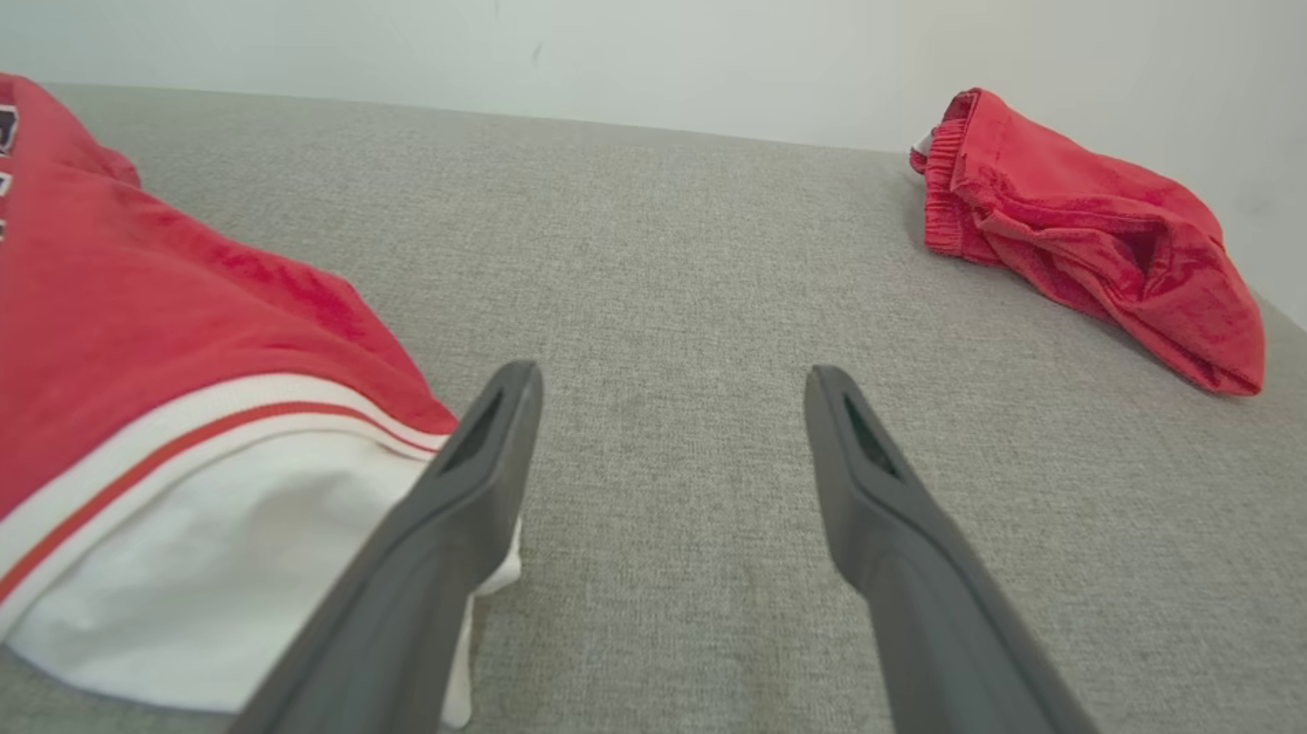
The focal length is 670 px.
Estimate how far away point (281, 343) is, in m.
0.14
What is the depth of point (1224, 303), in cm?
24.7
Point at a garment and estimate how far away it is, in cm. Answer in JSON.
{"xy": [130, 419], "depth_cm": 12.5}
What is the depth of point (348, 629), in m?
0.06
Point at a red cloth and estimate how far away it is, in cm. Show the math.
Location: (1050, 210)
Opposite edges: (930, 153), (1261, 321)
Size in pixels = √((1261 − 930)² + (321 − 153)²) = 371 px
True size ≈ 14.7 cm
Depth = focal length × true size / size in pixels = 670 × 14.7 / 371 = 26.5 cm
